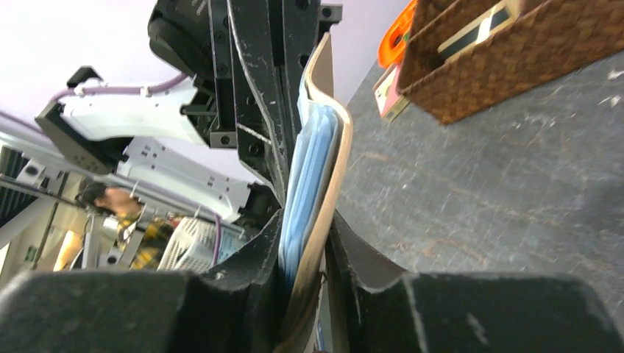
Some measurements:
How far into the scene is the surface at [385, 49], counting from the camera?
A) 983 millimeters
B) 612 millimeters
B
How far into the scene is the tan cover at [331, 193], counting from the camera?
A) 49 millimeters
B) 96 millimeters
B
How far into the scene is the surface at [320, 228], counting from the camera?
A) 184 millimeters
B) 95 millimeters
B
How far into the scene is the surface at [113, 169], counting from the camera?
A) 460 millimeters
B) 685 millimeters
A
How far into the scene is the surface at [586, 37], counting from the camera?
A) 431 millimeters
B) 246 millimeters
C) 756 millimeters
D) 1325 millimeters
B
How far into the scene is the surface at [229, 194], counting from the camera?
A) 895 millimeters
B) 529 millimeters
B
